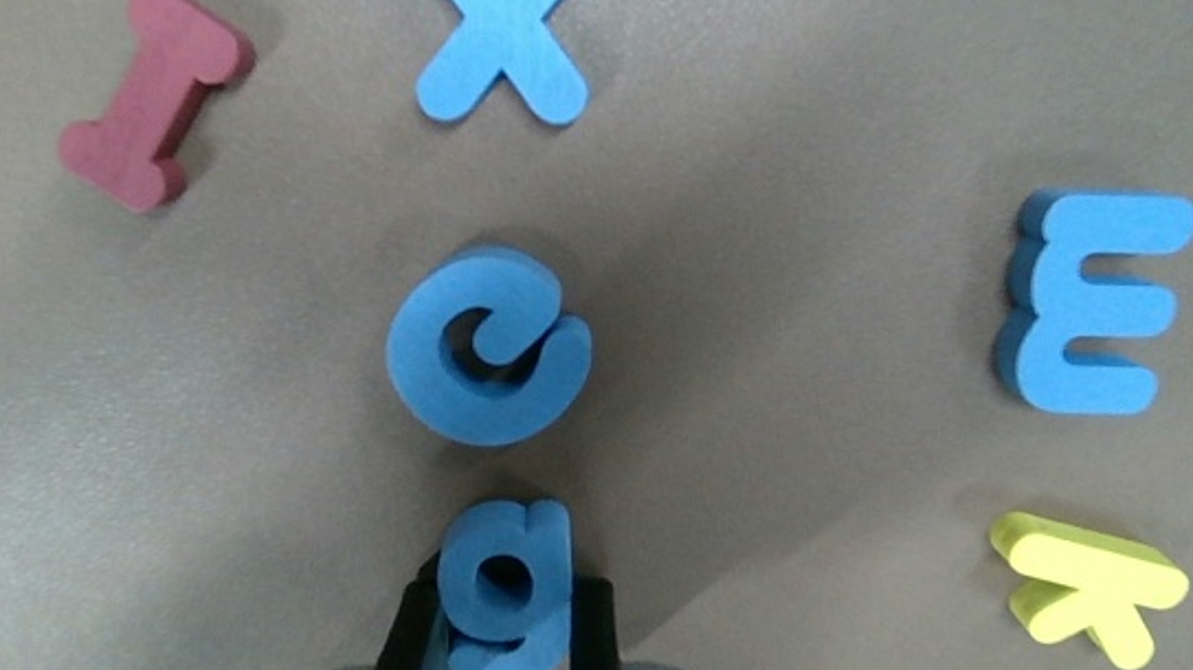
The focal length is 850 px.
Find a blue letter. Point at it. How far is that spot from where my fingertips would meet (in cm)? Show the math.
Where the fingertips would meet: at (509, 625), depth ~ 16.4 cm
Blue letter: at (1071, 225), depth ~ 13.4 cm
Forward = object depth - fingertip depth = 13.4 - 16.4 = -3.0 cm
Right of the fingertips ~ 9.1 cm
Down from the fingertips ~ -7.4 cm
Total distance = sqrt(forward**2 + right**2 + down**2) = sqrt((-3.0)**2 + 9.1**2 + (-7.4)**2) = 12.1 cm
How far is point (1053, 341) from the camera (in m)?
0.139
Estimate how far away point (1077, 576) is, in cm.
15.0
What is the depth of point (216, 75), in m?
0.126
